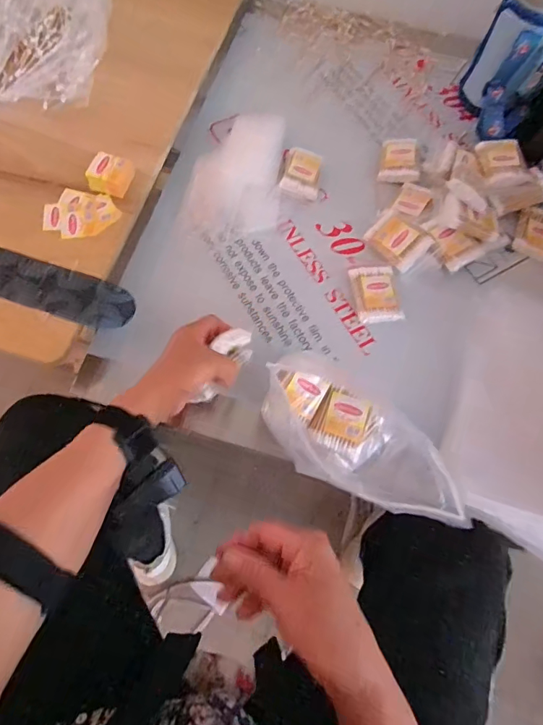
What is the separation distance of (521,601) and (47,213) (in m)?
1.063

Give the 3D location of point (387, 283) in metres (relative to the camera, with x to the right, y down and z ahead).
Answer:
(0.149, -0.102, 0.577)

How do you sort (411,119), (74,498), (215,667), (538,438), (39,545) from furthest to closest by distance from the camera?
(411,119) → (538,438) → (215,667) → (74,498) → (39,545)

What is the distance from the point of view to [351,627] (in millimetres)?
296

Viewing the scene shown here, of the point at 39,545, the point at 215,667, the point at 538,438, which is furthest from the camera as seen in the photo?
the point at 538,438

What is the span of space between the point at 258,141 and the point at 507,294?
0.401 metres

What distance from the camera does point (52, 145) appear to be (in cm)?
56.8

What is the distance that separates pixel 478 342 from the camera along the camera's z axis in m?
0.561

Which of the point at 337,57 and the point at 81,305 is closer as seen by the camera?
the point at 81,305

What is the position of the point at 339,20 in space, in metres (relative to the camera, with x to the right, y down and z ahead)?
(0.121, -0.608, 0.756)

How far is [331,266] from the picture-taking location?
0.600 m

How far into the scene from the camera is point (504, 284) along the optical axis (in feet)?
1.958

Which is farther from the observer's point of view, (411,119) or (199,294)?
(411,119)

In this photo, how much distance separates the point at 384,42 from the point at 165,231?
53.6 centimetres

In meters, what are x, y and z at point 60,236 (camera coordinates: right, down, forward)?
(-0.254, -0.152, 0.514)

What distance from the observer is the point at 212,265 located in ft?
1.899

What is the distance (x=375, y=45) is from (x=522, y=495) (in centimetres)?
73.7

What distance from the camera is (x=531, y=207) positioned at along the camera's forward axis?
62.6cm

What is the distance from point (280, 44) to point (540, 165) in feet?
1.513

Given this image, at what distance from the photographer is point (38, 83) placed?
1.848ft

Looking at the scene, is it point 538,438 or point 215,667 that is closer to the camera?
point 215,667

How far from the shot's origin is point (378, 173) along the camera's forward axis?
0.643 meters

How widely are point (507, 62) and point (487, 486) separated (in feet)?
1.833
